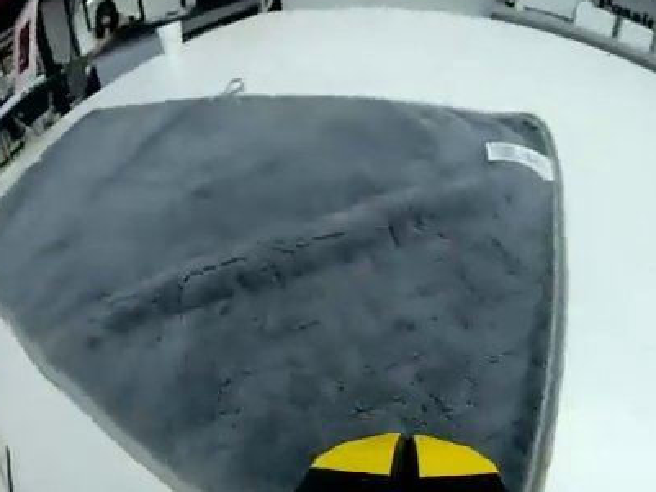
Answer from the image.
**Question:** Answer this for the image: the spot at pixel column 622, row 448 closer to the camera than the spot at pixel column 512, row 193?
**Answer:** Yes

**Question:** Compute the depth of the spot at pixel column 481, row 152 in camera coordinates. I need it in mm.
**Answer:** 221

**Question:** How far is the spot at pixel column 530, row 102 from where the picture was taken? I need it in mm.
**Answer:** 305

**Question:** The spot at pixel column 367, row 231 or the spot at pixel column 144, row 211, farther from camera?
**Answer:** spot at pixel column 144, row 211

